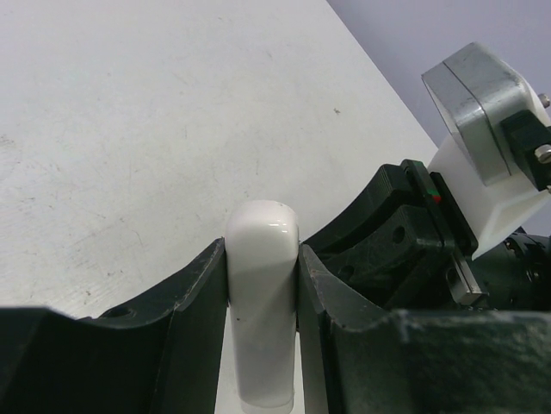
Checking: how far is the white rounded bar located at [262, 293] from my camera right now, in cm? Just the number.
13.2

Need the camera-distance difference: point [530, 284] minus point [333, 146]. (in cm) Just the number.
-36.1

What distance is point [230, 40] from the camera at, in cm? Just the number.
51.2

